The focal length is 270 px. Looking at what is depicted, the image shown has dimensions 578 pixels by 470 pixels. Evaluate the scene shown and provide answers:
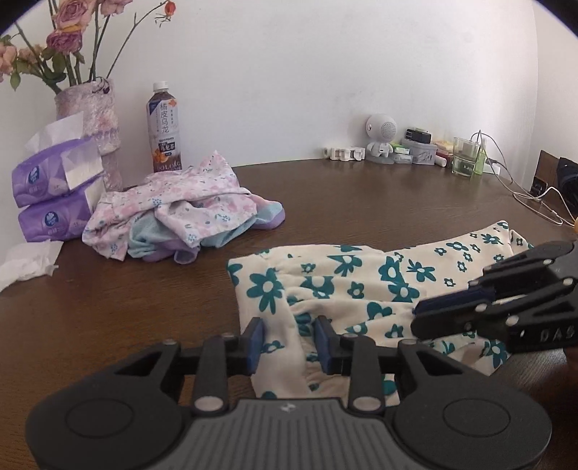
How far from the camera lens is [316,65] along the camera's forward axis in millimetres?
521

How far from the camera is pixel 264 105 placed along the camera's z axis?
0.540 metres

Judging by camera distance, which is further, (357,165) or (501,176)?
(501,176)

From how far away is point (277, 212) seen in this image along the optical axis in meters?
0.342

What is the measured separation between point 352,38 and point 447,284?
652 millimetres

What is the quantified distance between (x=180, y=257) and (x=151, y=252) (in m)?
0.035

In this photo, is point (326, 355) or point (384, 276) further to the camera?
point (384, 276)

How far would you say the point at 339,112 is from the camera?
0.610 metres

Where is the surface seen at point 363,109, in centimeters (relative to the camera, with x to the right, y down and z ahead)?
(20.4, -41.4, 62.5)

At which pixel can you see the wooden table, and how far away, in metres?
[361, 188], 0.470 metres

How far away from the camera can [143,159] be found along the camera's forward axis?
0.496 meters

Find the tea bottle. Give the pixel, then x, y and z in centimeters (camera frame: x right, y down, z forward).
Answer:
[164, 130], at (-23.8, -25.2, 43.3)

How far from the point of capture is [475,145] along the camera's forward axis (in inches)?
23.93

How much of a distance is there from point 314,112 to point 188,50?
1.110 ft

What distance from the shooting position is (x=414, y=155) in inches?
26.86

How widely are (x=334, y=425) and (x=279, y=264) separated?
0.139m

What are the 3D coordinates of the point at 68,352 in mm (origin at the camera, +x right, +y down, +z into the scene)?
(-187, 77, 161)

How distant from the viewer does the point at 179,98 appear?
1.504ft

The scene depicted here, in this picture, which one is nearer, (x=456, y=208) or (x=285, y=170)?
(x=456, y=208)
